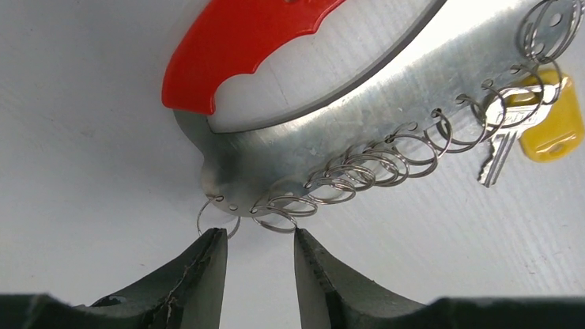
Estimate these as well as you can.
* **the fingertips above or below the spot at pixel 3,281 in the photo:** Above.
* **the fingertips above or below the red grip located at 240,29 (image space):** Below.
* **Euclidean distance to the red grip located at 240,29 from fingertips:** 8.1 centimeters.
